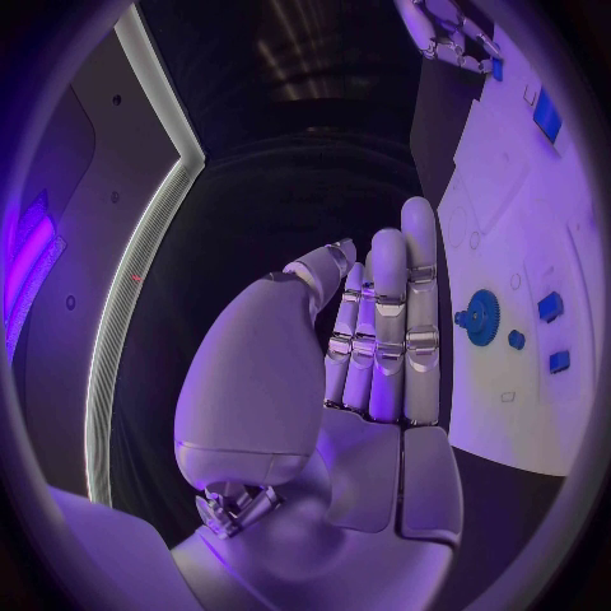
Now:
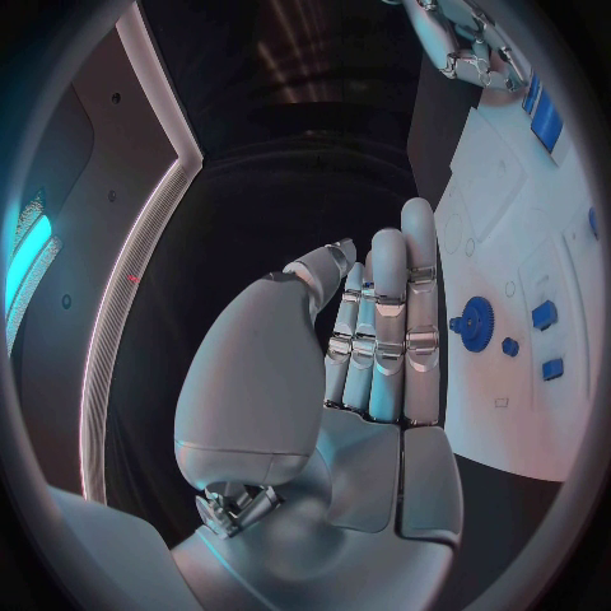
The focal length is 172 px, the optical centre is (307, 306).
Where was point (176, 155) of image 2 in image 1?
[178, 155]
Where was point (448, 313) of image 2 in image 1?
[453, 308]
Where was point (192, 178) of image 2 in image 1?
[195, 178]
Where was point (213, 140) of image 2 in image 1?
[215, 139]
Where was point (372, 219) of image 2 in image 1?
[375, 214]
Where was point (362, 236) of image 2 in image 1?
[364, 233]
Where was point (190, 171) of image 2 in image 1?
[192, 170]
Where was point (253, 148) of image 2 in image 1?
[255, 146]
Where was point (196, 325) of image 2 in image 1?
[200, 323]
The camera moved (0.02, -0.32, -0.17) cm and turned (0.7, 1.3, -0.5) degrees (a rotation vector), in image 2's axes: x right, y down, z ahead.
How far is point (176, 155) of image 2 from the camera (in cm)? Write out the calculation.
In image 1: (178, 155)
Lens distortion: too large to triangulate
Depth by eye ~ 110.8 cm
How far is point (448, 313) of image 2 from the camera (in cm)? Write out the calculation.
In image 1: (453, 308)
Lens distortion: too large to triangulate
Depth by eye ~ 24.7 cm
